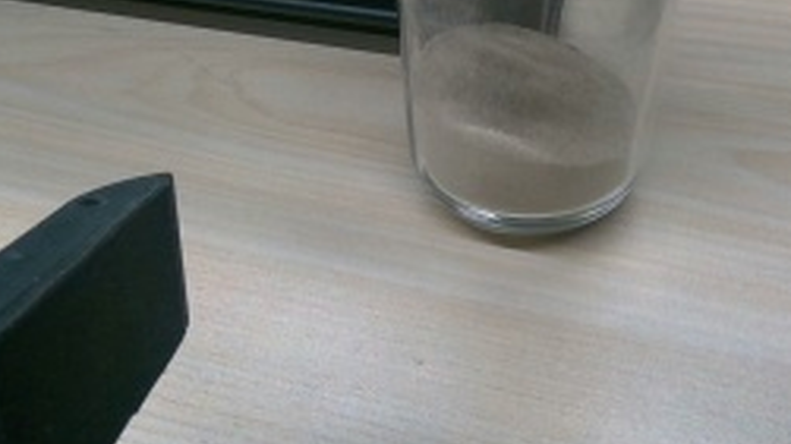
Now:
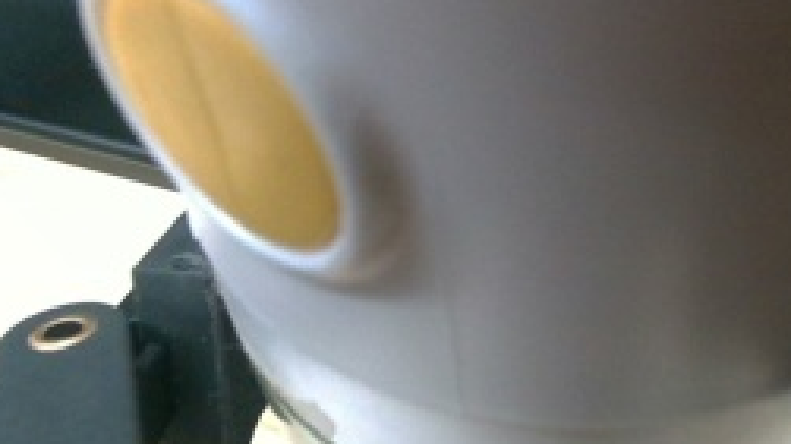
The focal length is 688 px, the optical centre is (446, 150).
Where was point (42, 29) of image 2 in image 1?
out of view
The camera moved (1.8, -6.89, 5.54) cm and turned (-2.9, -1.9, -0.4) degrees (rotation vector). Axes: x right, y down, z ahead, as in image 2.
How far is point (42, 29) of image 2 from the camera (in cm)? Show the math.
Same point in image 1: out of view, so can't triangulate
Depth by eye ≈ 26.4 cm
